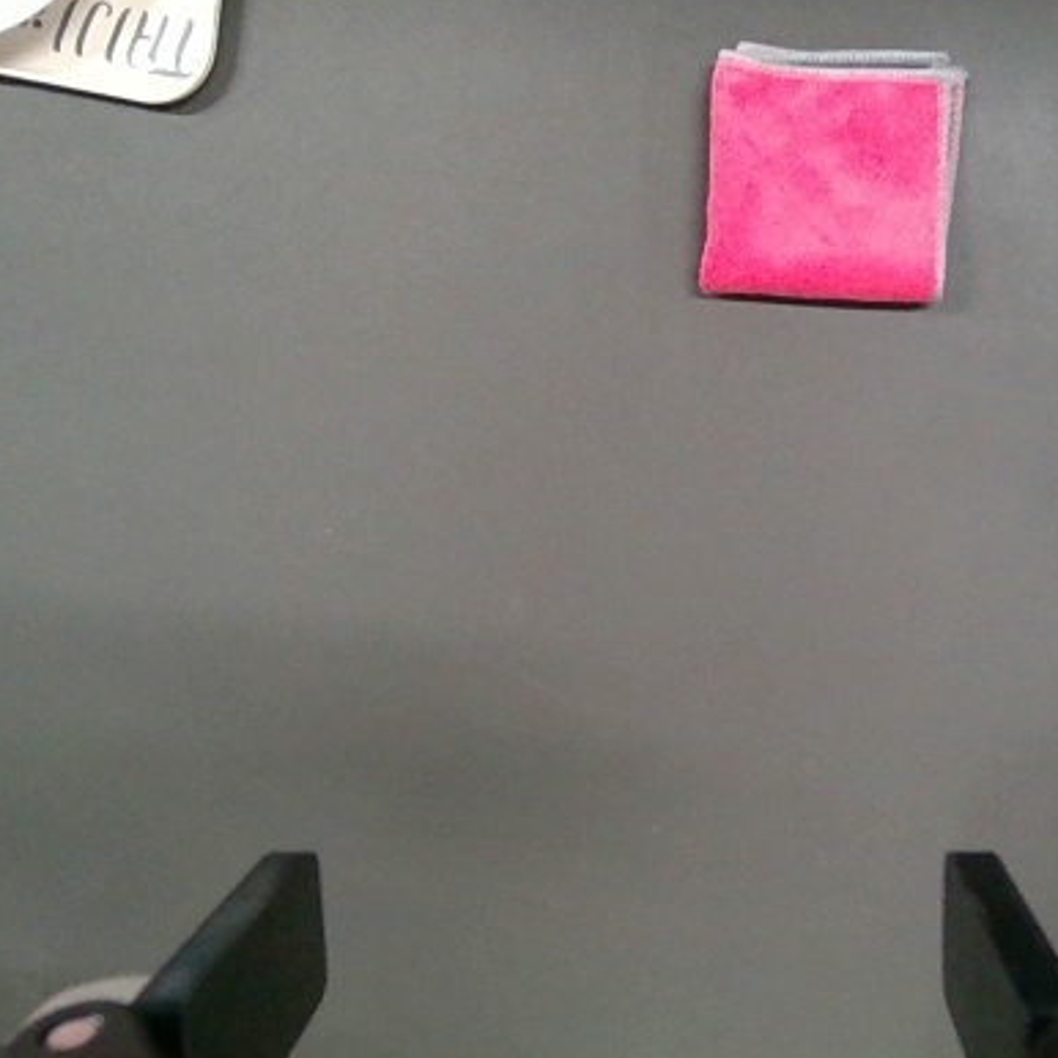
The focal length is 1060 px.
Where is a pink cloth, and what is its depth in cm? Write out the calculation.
Pixel: (829, 206)
Opposite edges: (711, 172), (952, 188)
Span in pixels = √((952 − 711)² + (188 − 172)²) = 242 px
Physical span ≈ 11.8 cm
Depth = focal length × physical span ÷ span in pixels = 1060 × 11.8 ÷ 242 = 51.7 cm
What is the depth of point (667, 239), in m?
0.547
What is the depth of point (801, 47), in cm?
52.7
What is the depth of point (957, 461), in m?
0.551
